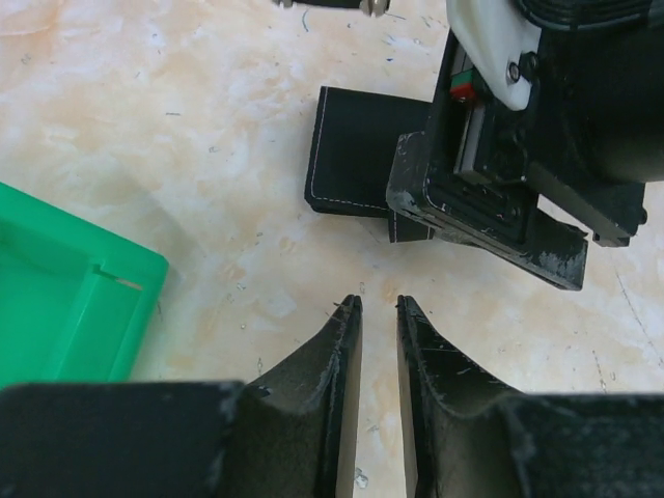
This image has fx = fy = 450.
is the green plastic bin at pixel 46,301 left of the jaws Yes.
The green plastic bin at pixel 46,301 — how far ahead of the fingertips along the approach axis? It's 3 centimetres.
